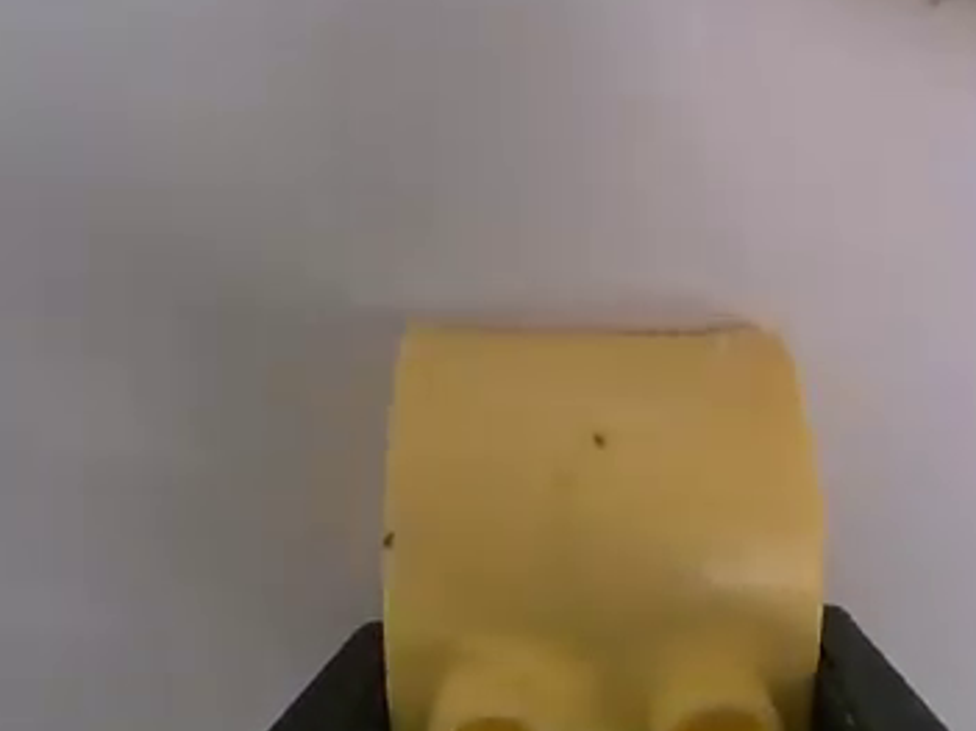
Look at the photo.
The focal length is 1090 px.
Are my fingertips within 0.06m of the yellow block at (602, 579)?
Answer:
yes
